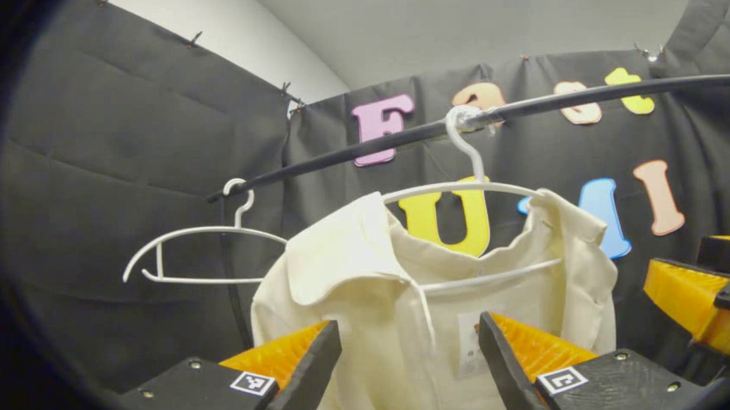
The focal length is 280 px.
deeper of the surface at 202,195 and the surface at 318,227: The surface at 202,195.
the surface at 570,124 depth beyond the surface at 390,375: 51 cm.
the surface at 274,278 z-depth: 19 cm.
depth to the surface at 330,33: 227 cm.
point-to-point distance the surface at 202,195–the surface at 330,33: 240 cm.
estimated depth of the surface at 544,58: 79 cm.
